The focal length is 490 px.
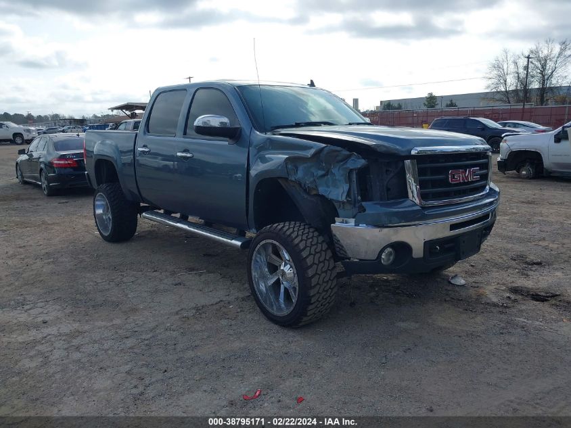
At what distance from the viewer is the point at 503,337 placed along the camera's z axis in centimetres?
375

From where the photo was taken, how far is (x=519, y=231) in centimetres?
697

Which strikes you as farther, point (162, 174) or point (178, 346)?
point (162, 174)

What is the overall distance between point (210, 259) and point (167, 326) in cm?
199

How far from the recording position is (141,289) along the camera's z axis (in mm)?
5067

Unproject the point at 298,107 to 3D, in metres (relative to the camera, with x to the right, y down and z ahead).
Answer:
(0.13, -1.06, 4.95)

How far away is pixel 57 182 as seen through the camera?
11433 mm

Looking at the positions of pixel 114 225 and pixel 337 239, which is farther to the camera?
pixel 114 225

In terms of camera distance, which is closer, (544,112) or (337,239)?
(337,239)

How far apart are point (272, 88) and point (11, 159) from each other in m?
24.0

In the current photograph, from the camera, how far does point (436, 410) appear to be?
2.84 meters

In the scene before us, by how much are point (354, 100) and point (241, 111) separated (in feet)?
10.7

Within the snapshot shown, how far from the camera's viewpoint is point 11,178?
53.9ft

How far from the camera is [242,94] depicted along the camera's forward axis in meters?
4.78

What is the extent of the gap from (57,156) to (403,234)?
1002cm

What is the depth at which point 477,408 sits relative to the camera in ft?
9.36

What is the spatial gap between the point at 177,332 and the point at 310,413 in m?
1.55

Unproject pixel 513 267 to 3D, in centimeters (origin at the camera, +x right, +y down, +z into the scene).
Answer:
(249, 58, 539)

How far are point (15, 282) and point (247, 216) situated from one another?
2.86 metres

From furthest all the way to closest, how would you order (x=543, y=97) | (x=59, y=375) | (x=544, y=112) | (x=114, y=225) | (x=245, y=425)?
(x=543, y=97), (x=544, y=112), (x=114, y=225), (x=59, y=375), (x=245, y=425)

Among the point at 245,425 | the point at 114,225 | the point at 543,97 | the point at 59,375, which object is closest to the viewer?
the point at 245,425

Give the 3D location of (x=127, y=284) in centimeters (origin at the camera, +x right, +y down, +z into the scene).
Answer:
(-167, 75, 524)

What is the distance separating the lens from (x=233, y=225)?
4.84 metres
